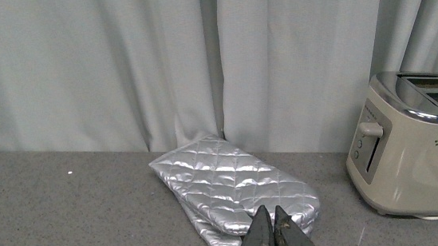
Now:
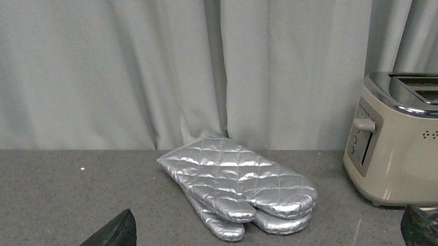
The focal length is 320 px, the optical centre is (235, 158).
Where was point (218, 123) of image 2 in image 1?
[214, 124]
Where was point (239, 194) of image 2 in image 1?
[236, 202]
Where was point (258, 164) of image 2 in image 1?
[257, 169]
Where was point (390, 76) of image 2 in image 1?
[398, 76]
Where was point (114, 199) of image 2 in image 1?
[103, 206]
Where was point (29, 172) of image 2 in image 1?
[12, 177]
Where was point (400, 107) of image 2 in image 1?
[410, 111]
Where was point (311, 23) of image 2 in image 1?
[314, 18]
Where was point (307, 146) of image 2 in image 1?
[308, 148]
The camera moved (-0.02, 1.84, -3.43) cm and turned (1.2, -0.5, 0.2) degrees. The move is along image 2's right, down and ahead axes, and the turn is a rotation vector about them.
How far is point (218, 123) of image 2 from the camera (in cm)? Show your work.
Same point in image 1: (214, 124)
Lens distortion: small
Without the rotation = (214, 124) rotated by (-1.2, 0.5, -0.2) degrees = (217, 131)
Parallax in y = 131 − 123 = 8 px, too small to triangulate
Depth by eye ≈ 65.1 cm
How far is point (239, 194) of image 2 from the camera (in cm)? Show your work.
Same point in image 1: (236, 202)
Lens distortion: small
Without the rotation = (236, 202) rotated by (-1.2, 0.5, -0.2) degrees = (239, 209)
Parallax in y = 209 − 194 = 15 px
Pixels from centre = 209 − 158 = 51 px
Depth = (focal length × move down − pixels from centre × move ahead) ÷ parallax = (320 × 1.84 − 51 × (-3.43)) ÷ 15 = (588.8 − (-174.93)) ÷ 15 = 763.73 ÷ 15 = 50.9 cm
